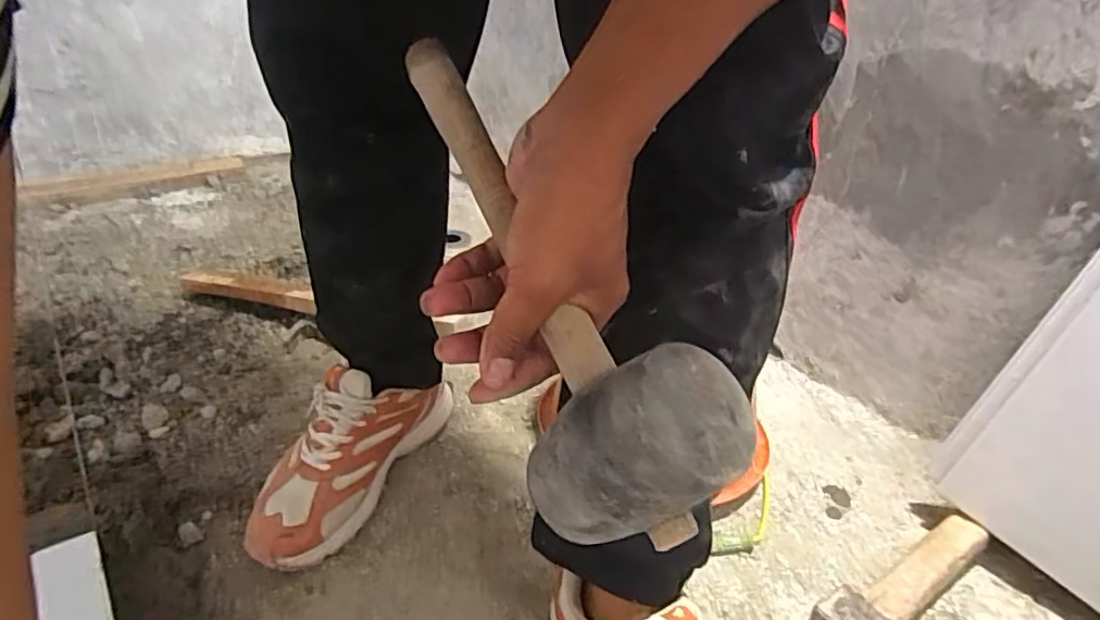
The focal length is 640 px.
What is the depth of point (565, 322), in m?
0.31
